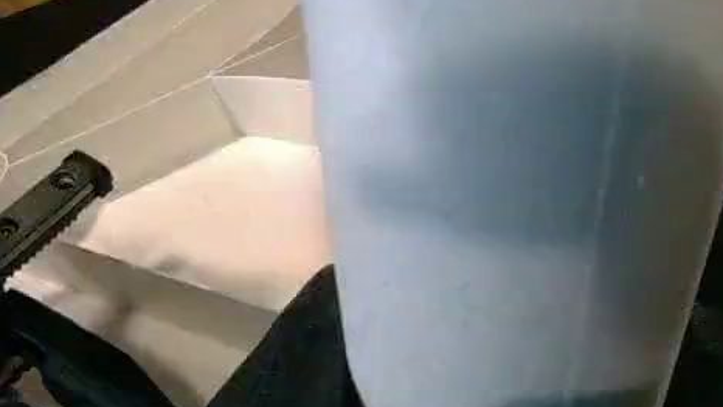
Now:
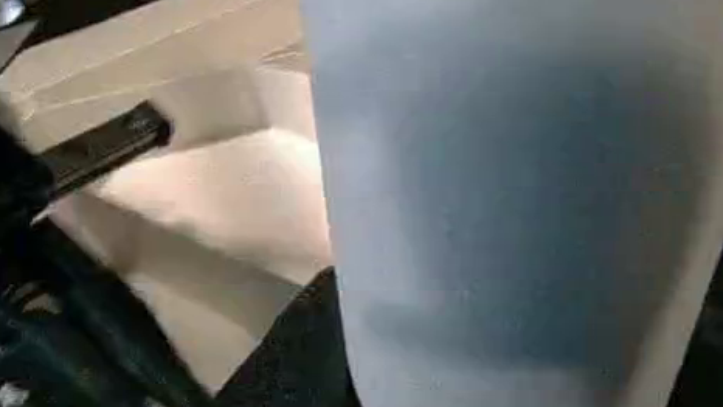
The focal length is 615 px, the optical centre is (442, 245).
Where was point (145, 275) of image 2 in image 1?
[136, 315]
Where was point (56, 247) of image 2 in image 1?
[20, 322]
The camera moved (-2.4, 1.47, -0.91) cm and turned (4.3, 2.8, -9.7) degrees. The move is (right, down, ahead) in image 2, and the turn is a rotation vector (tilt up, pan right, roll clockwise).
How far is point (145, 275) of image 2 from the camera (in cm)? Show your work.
Match in image 1: (136, 315)
Lens distortion: small
Corrected for the turn = (136, 315) rotated by (-4.3, -2.8, 9.7) degrees = (83, 307)
Shift in x = 83 − 145 = -62 px
Pixels from centre = 83 − 442 = -359 px
Depth = (focal length × move right − pixels from centre × move ahead) / shift = (615 × (-2.4) − (-359) × (-0.91)) / (-62) = (-1476 − 326.69) / (-62) = -1802.69 / (-62) = 29.1 cm
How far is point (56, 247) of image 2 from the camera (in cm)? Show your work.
Match in image 1: (20, 322)
Lens distortion: small
Corrected for the turn = (20, 322) rotated by (-4.3, -2.8, 9.7) degrees = (-41, 294)
Shift in x = -41 − 56 = -97 px
Pixels from centre = -41 − 442 = -483 px
Depth = (focal length × move right − pixels from centre × move ahead) / shift = (615 × (-2.4) − (-483) × (-0.91)) / (-97) = (-1476 − 439.53) / (-97) = -1915.53 / (-97) = 19.7 cm
